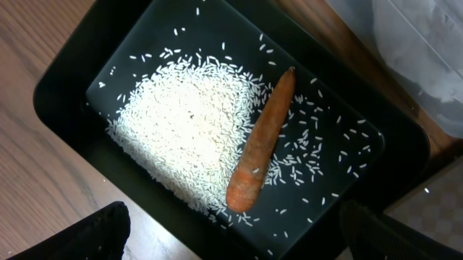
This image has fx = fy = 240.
Question: Which way should the end effector shift to line up with the tray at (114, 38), left or right?
Answer: left

Question: Which way should the end effector shift to line up with the carrot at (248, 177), left or right?
Answer: right

Question: The carrot: how far in front of the fingers, along the direction the hand points?
Answer: 3.4 inches

Question: What depth does the camera see the tray at?
Answer: 8.4 inches

